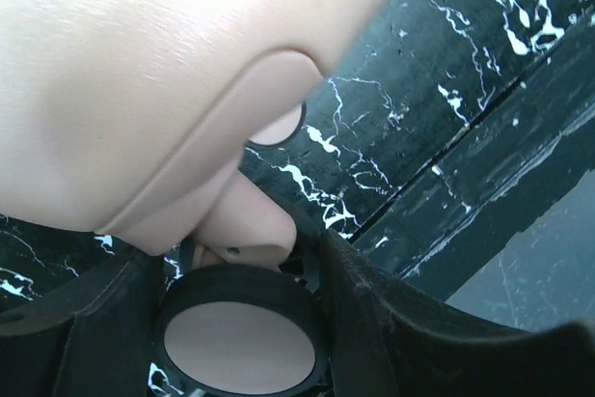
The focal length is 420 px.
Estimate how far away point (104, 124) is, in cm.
8.4
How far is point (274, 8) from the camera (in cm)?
8.0
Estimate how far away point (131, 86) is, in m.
0.082
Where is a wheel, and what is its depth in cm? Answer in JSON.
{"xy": [240, 329], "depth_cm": 11.8}
